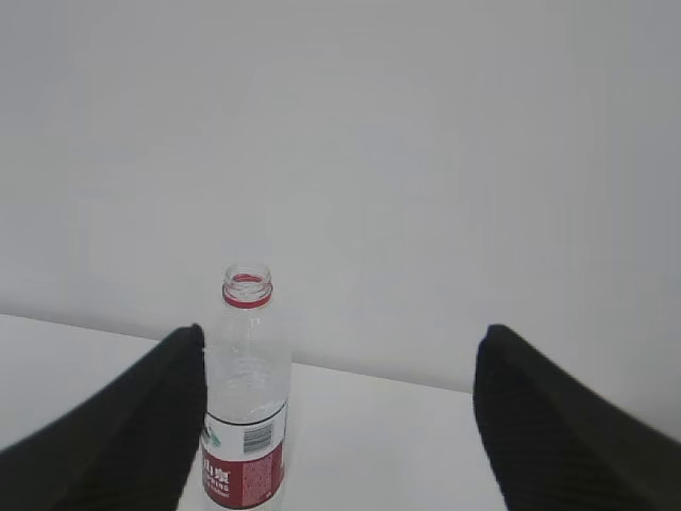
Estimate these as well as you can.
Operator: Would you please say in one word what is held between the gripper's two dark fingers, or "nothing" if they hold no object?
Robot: Nothing
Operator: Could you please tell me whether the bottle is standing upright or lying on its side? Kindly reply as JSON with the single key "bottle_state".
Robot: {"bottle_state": "upright"}
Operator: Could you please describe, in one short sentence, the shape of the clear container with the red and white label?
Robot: It is roughly cylindrical and narrows to a neck at the top.
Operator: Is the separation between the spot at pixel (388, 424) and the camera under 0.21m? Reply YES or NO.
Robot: NO
